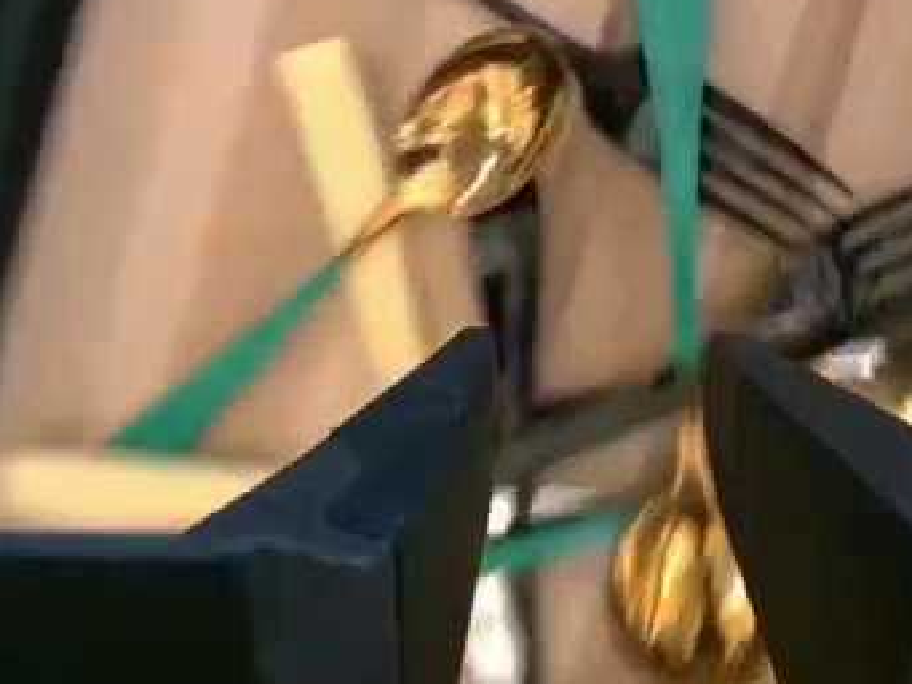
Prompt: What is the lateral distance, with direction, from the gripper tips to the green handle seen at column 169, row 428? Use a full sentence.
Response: The lateral move that lines the hand up with the green handle seen at column 169, row 428 is 11.1 centimetres to the left.

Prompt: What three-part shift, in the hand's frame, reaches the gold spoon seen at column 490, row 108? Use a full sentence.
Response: In gripper coordinates, the offset from the fingertips to the gold spoon seen at column 490, row 108 is 1.7 centimetres to the left, 1.3 centimetres up and 10.6 centimetres forward.

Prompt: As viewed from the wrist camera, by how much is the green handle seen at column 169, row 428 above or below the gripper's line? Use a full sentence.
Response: Measured in the wrist cam image, the green handle seen at column 169, row 428's vertical distance from the end effector's aim line is 8.3 centimetres down.

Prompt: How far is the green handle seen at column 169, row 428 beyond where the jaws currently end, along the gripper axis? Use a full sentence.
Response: The gripper's remaining advance to be level with the green handle seen at column 169, row 428 is 11.7 centimetres.

